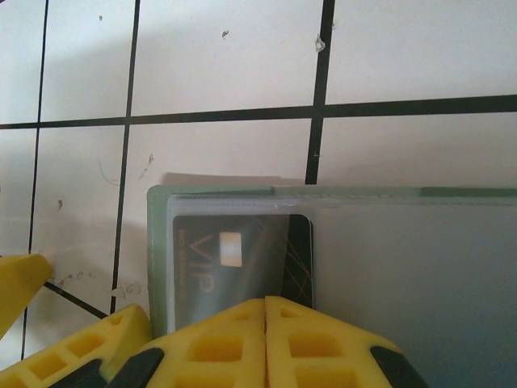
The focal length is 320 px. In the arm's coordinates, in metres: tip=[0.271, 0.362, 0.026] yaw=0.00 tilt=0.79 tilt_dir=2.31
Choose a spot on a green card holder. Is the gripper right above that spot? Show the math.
Green card holder: at (403, 266)
Spot straight below the gripper: (287, 305)
Gap right in the image ~ 0.036 m
Gap up in the image ~ 0.014 m
Image right, in the arm's axes = (cos(yaw), sin(yaw)) = (cos(0.00), sin(0.00)) = (1.000, 0.000)
Image up, in the arm's axes = (-sin(yaw), cos(yaw)) = (0.000, 1.000)
Move = gap right * image right + gap up * image up = 0.036 * (1.000, 0.000) + 0.014 * (0.000, 1.000) = (0.036, 0.014) m
New position = tip + move = (0.271, 0.362) + (0.036, 0.014) = (0.307, 0.376) m
Distance to move = sqrt(0.036**2 + 0.014**2) = 0.039 m
Lined up (within 0.02 m)? 0.039 >= 0.02, so no
